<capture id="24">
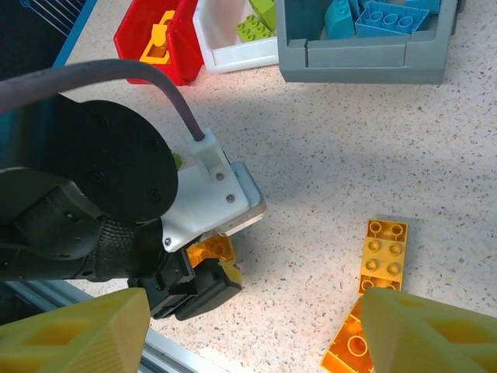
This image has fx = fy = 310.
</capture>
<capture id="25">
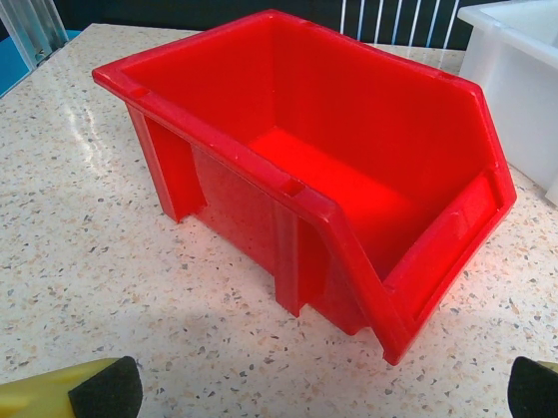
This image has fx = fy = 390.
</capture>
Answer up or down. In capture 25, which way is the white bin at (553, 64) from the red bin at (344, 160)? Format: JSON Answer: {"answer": "up"}
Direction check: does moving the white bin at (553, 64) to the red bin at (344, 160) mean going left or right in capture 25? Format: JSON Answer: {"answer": "left"}
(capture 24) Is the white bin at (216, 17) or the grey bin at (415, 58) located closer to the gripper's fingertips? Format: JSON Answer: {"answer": "grey bin"}
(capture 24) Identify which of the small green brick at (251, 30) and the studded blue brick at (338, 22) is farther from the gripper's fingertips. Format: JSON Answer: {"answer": "small green brick"}
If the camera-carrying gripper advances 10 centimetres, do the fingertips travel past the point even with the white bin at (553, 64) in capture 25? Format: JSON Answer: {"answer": false}
